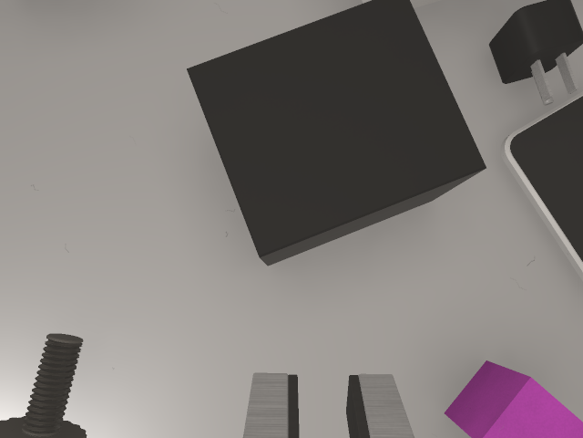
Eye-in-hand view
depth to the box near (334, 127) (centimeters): 18
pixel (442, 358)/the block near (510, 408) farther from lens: pixel (442, 358)
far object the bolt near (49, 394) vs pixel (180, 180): pixel (180, 180)
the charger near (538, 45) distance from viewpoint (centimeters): 22
